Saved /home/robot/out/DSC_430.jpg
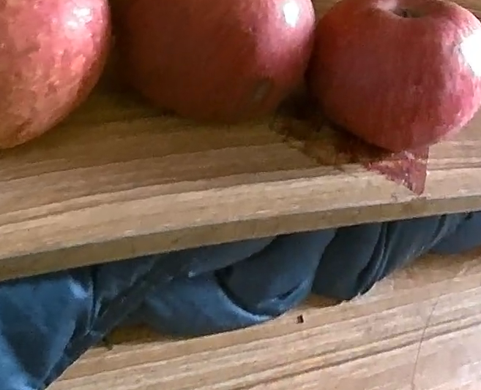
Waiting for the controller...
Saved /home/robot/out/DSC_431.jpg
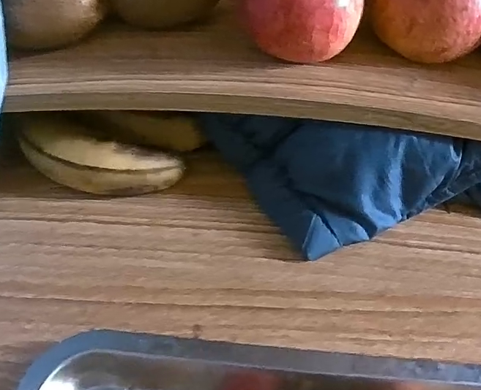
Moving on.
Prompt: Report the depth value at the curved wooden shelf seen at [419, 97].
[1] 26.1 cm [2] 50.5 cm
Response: [1]

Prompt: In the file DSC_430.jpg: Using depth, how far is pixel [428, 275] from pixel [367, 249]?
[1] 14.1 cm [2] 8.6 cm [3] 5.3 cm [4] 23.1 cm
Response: [3]

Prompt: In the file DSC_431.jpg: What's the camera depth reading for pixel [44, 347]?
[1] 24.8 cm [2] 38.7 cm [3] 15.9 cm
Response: [1]

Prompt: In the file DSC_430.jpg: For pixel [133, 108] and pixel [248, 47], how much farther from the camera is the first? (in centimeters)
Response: 2.6 cm

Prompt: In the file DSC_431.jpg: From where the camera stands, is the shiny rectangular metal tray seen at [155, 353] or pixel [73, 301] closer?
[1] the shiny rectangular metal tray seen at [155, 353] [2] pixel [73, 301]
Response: [1]

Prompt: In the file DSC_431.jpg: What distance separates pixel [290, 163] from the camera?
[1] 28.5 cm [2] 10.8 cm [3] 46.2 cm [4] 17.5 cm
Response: [1]

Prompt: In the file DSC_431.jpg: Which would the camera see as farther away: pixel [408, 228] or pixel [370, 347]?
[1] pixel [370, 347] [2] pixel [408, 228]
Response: [2]

